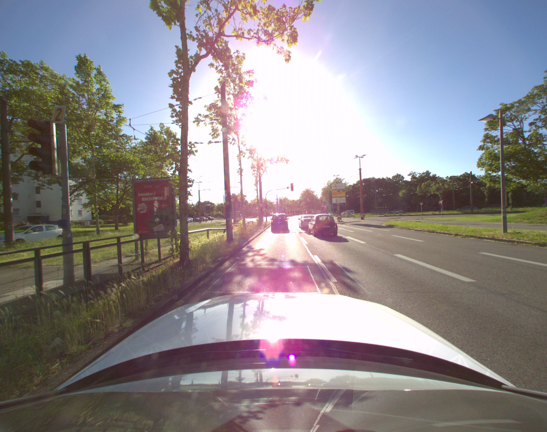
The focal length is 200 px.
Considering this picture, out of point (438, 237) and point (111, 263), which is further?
point (438, 237)

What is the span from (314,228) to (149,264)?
1036 cm

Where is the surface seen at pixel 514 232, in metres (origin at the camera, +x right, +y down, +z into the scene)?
(11.74, 0.88, 10.14)

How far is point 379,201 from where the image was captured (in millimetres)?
74742

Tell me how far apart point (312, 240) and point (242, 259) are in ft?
18.9

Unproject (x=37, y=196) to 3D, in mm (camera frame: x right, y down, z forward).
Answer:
(-46704, -3606, 39885)

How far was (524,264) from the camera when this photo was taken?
5586 millimetres

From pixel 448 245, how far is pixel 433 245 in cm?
68

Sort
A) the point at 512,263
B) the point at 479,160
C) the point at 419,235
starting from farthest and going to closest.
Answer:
the point at 479,160
the point at 419,235
the point at 512,263

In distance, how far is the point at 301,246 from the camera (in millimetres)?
9672

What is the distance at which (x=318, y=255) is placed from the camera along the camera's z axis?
7511 mm

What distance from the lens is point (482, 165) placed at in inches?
803

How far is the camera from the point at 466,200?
66819 mm

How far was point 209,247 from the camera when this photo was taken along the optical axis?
6438mm

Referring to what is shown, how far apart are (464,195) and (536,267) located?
7555cm

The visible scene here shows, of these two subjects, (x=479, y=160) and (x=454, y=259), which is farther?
(x=479, y=160)

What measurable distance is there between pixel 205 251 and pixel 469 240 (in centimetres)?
1209

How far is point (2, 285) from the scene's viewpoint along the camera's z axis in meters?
4.88

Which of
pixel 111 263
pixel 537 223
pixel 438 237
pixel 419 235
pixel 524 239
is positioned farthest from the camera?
pixel 537 223

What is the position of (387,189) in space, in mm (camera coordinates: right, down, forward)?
(38491, -8605, 71639)

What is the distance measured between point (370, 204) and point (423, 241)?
73033 millimetres

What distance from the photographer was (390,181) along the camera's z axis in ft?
244

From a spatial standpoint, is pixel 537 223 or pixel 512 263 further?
pixel 537 223
